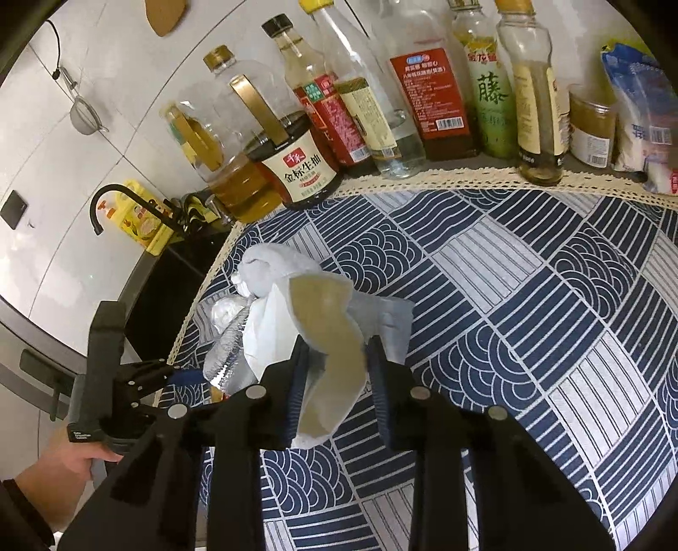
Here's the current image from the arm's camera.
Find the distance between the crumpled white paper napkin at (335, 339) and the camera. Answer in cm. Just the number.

12.7

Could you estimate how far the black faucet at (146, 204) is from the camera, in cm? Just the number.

55.4

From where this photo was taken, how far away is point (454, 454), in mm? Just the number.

50

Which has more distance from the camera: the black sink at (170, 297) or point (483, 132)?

black sink at (170, 297)

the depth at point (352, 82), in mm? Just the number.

201

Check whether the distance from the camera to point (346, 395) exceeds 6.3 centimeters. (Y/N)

Y

